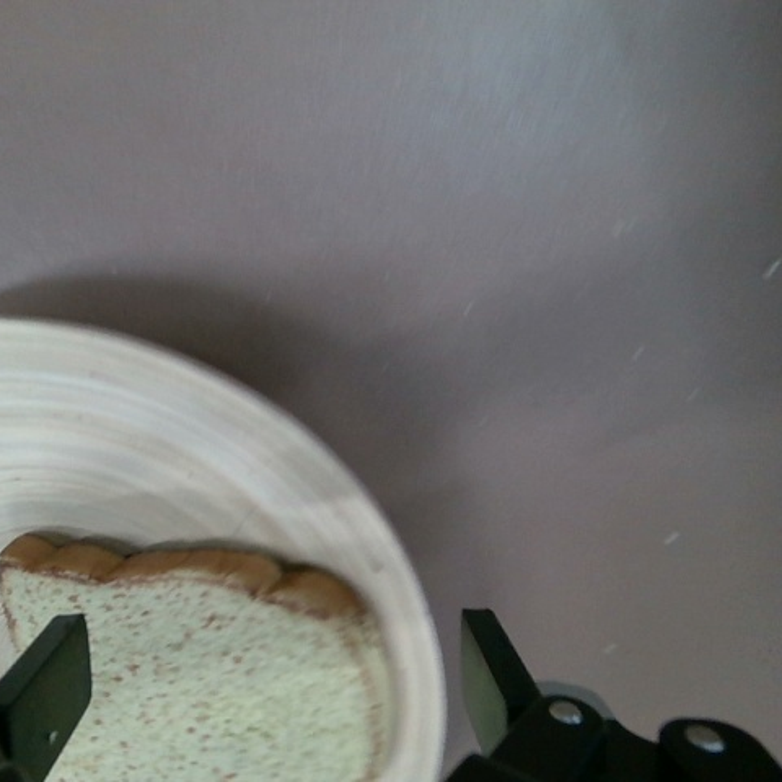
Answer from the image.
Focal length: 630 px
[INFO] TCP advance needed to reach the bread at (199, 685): 5.5cm
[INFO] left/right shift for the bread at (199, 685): left: 3.1cm
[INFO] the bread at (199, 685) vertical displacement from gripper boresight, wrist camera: down: 5.1cm
